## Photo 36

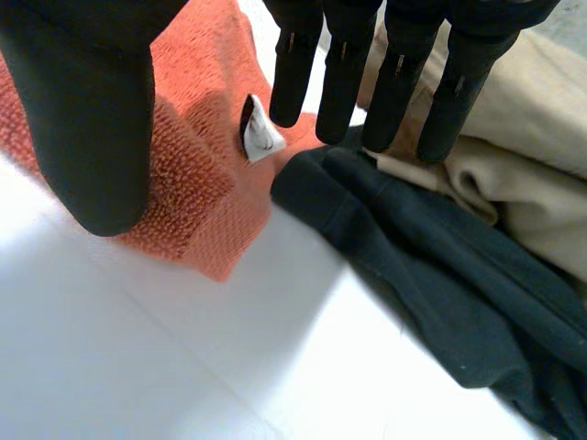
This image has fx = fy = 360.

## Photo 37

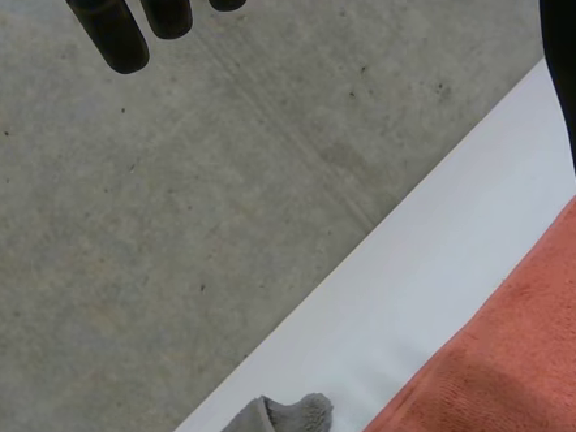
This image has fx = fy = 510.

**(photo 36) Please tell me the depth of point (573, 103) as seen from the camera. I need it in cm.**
14.5cm

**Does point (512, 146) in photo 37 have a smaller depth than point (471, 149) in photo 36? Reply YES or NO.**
NO

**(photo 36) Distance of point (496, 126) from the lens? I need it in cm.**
15.6cm

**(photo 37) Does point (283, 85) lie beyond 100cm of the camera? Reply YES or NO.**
NO

